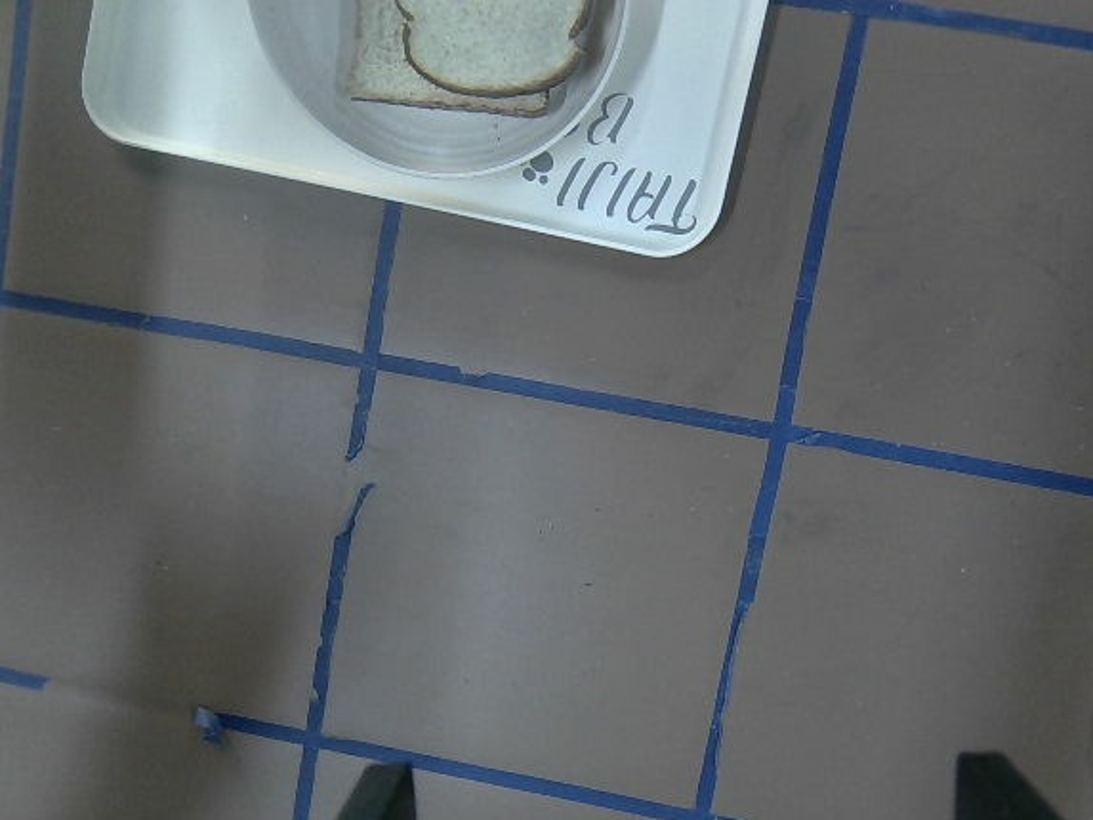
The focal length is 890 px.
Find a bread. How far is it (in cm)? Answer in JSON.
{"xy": [493, 48], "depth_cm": 48.3}
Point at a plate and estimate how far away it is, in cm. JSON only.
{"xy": [308, 37], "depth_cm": 51.2}
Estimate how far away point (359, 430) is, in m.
0.53
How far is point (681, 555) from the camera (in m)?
0.53
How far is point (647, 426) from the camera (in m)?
0.52
